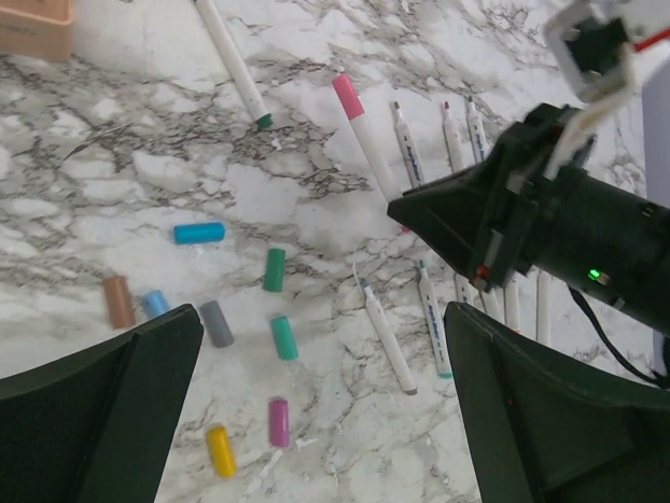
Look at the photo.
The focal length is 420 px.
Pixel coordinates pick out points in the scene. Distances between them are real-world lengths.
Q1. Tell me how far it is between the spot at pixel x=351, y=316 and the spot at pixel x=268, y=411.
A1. roughly 97 mm

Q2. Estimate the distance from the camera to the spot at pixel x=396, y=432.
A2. roughly 359 mm

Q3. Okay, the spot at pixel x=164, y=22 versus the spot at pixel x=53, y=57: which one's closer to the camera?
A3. the spot at pixel x=53, y=57

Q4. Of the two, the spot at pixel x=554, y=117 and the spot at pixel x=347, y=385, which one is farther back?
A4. the spot at pixel x=347, y=385

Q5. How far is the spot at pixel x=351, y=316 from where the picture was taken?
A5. roughly 342 mm

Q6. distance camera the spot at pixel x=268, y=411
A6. roughly 298 mm

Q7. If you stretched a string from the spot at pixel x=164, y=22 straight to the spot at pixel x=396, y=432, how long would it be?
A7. roughly 357 mm

